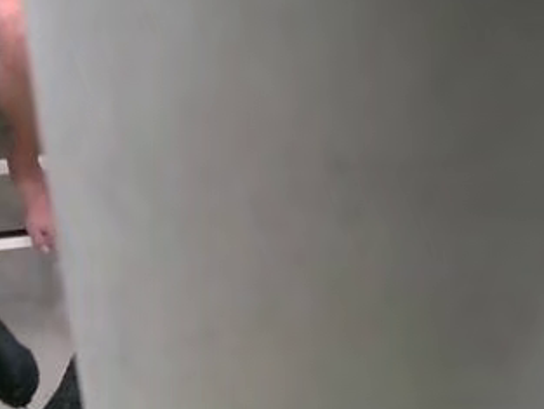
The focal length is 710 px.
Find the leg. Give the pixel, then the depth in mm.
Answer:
[411,220], 50 mm

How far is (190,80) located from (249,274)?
1.5cm

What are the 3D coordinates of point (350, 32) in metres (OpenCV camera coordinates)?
(0.005, -0.011, 0.047)

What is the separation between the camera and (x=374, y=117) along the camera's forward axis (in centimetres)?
4.8

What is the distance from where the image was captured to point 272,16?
47mm

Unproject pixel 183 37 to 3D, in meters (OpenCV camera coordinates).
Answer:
(-0.006, -0.012, 0.048)

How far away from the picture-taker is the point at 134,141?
0.052 m

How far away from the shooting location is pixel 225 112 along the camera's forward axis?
0.162 feet

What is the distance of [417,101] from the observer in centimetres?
4.7

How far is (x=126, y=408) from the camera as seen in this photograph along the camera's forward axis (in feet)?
0.199

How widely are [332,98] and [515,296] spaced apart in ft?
0.064

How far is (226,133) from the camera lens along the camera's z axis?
5.0cm

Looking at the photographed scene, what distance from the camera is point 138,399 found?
0.060 metres
